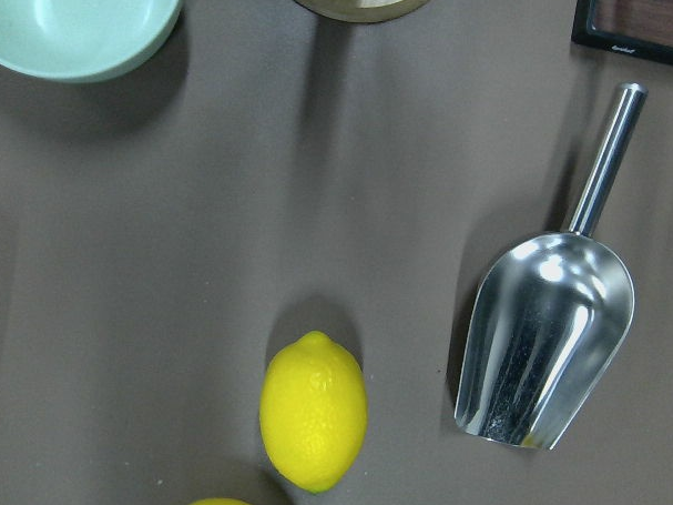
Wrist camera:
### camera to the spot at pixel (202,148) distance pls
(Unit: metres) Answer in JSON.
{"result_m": 0.336}

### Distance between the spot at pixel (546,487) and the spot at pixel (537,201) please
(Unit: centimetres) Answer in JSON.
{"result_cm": 19.8}

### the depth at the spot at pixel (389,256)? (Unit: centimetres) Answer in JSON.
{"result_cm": 34.8}

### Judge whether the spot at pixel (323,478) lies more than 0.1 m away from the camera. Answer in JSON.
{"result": true}

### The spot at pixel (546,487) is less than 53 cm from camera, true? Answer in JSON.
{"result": true}

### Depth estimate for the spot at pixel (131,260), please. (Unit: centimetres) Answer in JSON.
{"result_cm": 33.2}

